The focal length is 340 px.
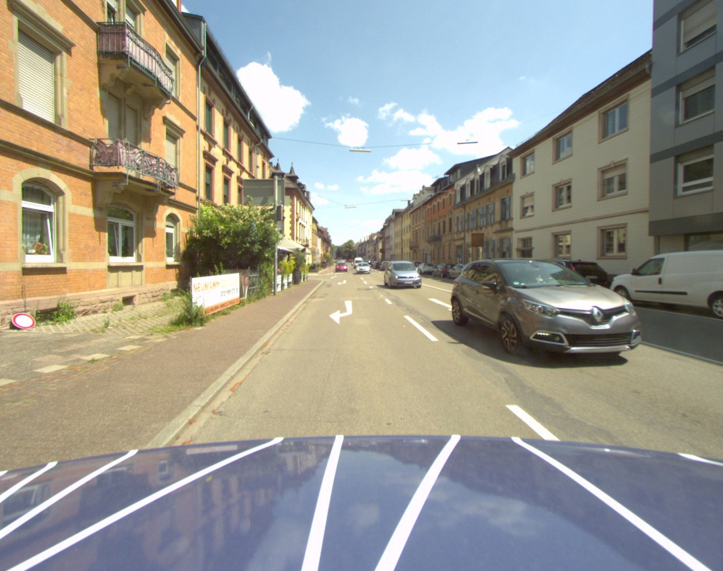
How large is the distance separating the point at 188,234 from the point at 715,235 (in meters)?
20.5

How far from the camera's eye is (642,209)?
16091 millimetres

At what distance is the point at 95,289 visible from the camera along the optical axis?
934 cm

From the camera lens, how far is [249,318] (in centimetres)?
998

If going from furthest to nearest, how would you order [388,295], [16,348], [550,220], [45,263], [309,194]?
[309,194] > [550,220] > [388,295] > [45,263] > [16,348]

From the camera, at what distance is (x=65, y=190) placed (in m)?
8.17

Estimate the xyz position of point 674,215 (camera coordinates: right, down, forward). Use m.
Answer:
(12.21, -2.80, 14.18)

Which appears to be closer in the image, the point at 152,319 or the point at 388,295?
the point at 152,319

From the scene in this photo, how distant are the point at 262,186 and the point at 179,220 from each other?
3841mm

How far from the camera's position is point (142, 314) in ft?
33.3

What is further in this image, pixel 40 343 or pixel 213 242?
pixel 213 242

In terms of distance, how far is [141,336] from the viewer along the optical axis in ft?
24.1

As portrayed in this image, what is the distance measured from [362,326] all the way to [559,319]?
4903mm

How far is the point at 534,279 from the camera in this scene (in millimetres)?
6696

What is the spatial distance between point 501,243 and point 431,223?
23318 mm

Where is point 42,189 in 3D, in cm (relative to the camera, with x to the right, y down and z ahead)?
(-764, -228, 758)

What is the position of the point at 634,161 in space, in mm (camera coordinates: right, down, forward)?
(12468, -5761, 16356)

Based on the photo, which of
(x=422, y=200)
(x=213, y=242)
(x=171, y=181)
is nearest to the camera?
(x=171, y=181)

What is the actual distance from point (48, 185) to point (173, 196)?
431 cm

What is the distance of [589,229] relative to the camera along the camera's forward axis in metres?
19.4

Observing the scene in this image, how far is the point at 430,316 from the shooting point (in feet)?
35.7

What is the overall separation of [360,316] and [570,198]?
20.3 meters
